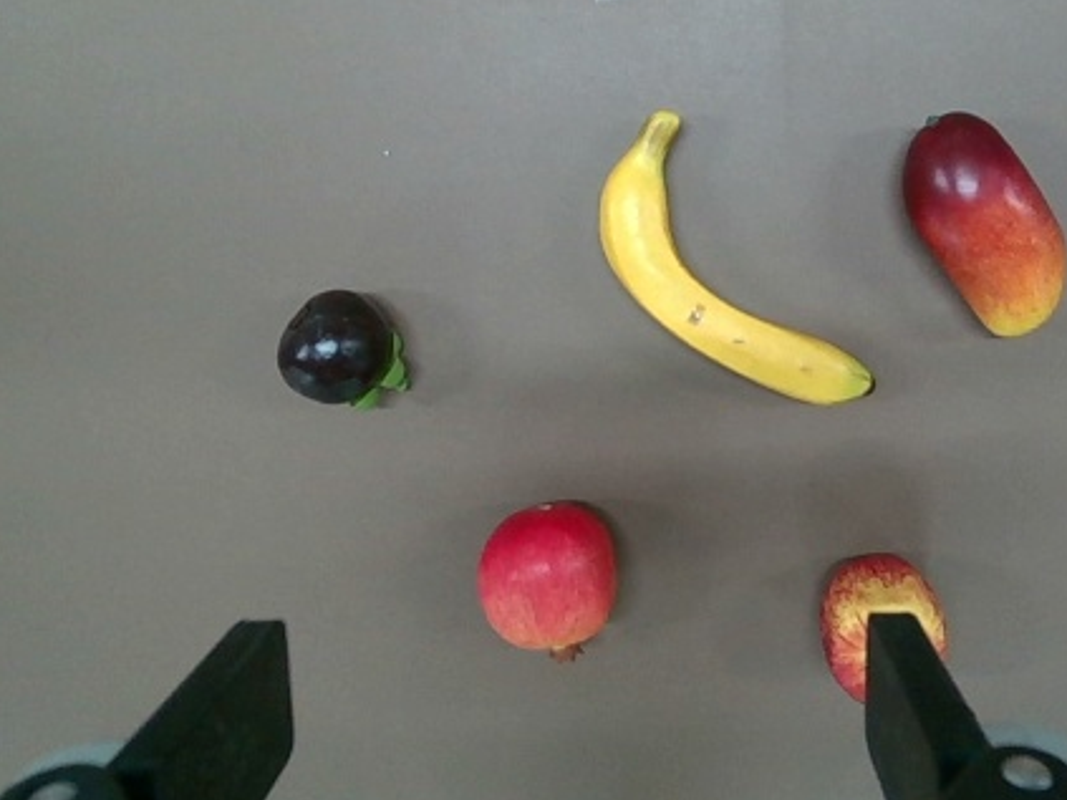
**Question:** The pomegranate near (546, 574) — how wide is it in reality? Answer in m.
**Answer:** 0.075 meters.

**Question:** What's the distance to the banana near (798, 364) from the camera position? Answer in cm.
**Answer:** 51.7 centimeters.

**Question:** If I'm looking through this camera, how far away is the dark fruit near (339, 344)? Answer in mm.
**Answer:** 520 millimeters.

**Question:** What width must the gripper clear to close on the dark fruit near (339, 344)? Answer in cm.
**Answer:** 6.3 centimeters.

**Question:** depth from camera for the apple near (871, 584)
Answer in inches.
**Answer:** 20.6 inches.

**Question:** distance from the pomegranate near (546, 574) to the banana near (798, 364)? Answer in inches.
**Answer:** 6.8 inches.

